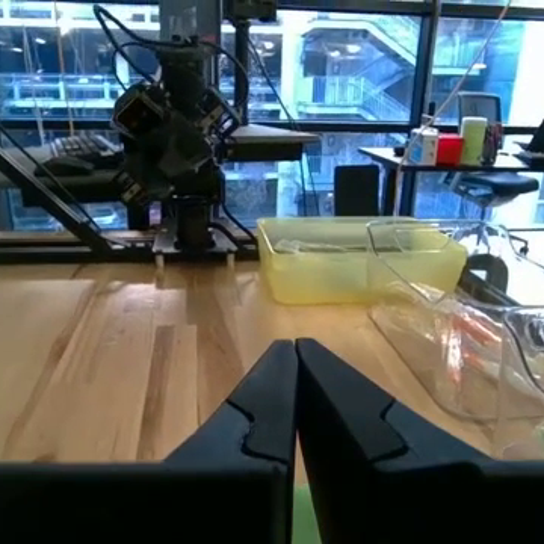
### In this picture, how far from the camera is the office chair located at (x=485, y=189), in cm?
349.7 cm

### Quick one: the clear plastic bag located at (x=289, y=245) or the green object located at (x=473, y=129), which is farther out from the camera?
the green object

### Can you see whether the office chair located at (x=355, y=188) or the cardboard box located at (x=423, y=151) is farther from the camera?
the office chair

